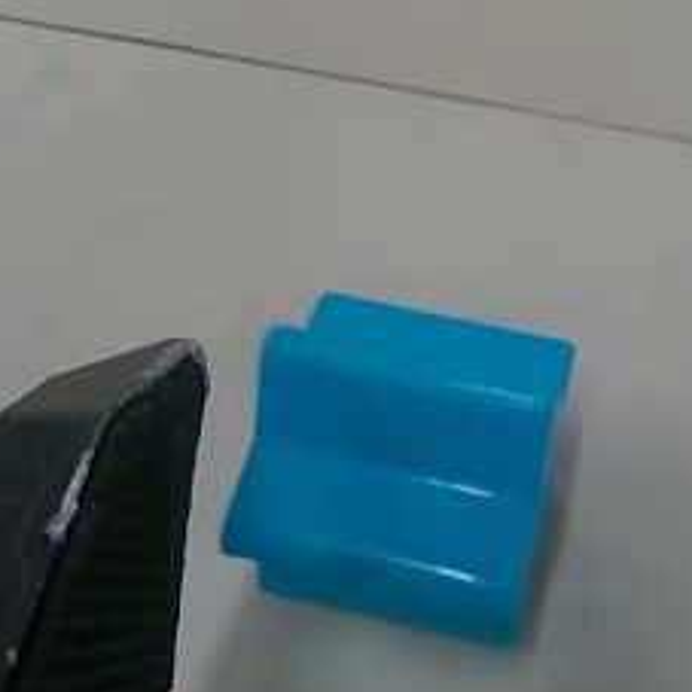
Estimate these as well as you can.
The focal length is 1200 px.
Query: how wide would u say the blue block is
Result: Approximately 0.029 m.
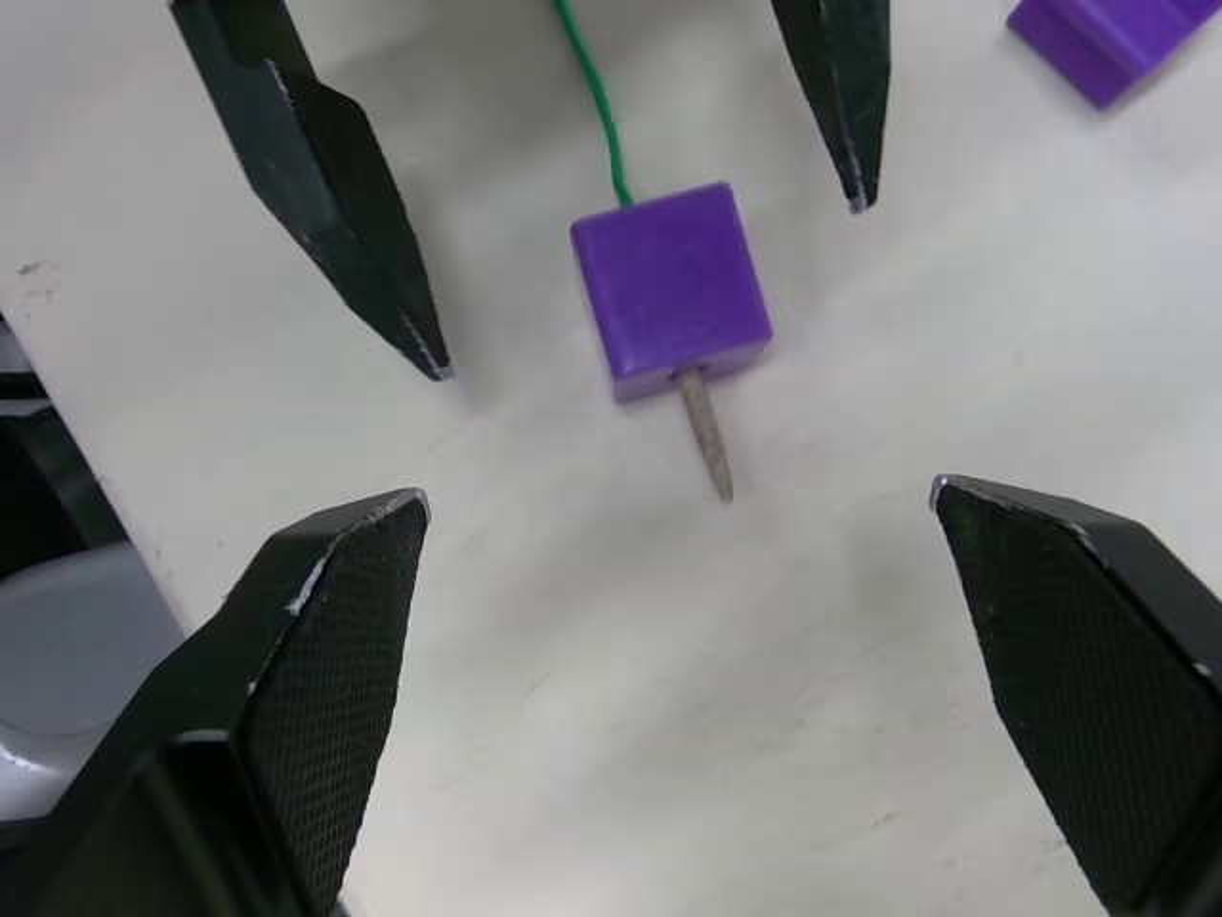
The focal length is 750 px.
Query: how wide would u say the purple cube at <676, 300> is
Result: Approximately 0.028 m.
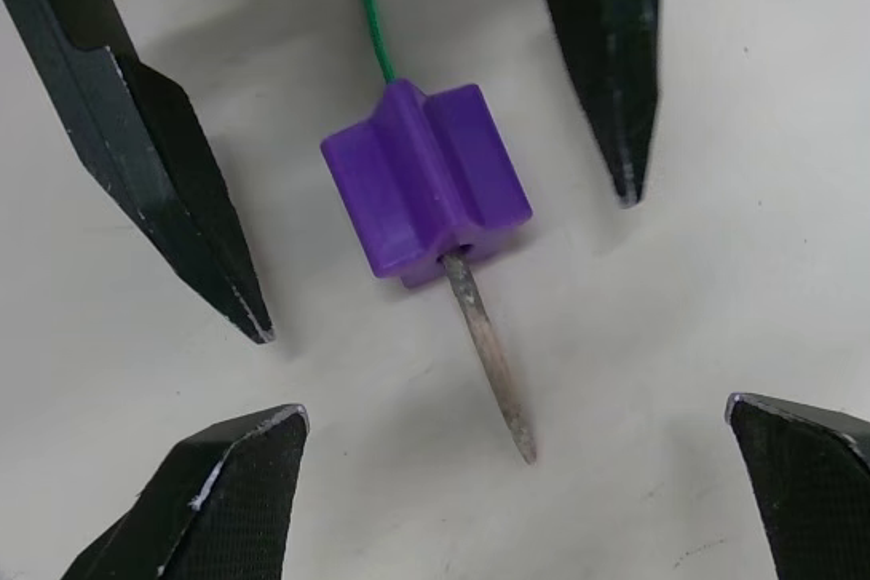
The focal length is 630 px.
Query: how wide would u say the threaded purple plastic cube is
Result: Approximately 0.032 m.
